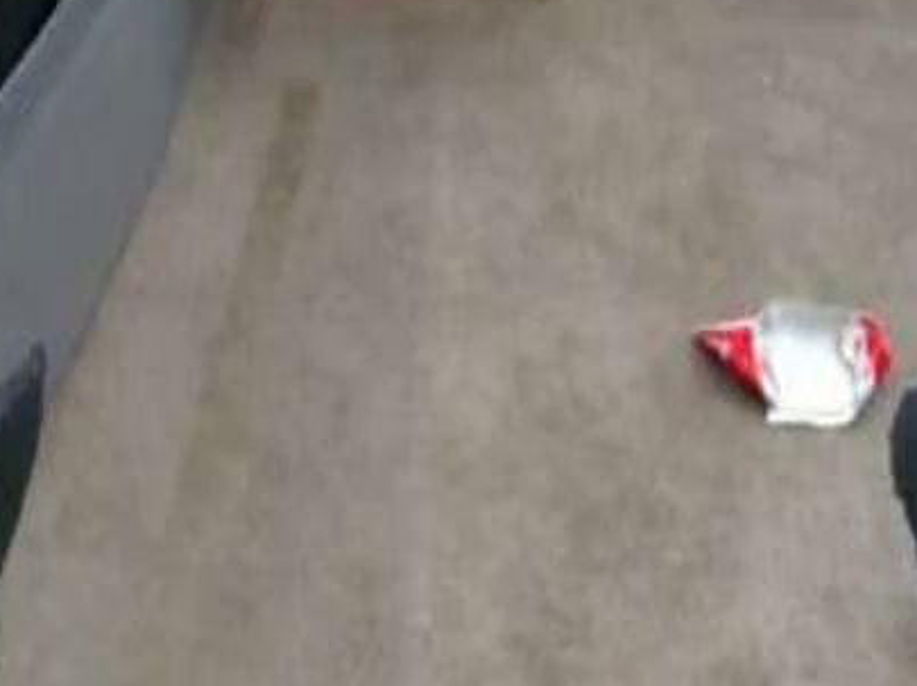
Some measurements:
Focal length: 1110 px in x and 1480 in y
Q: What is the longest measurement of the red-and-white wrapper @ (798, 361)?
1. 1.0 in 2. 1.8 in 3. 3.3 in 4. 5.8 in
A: 4. 5.8 in
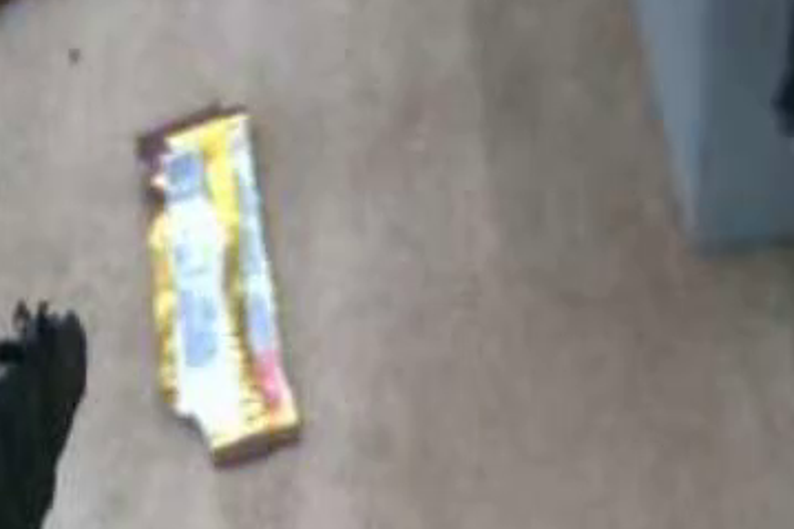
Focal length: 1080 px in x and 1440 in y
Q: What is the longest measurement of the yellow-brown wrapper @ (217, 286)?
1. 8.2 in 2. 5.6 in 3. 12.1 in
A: 1. 8.2 in
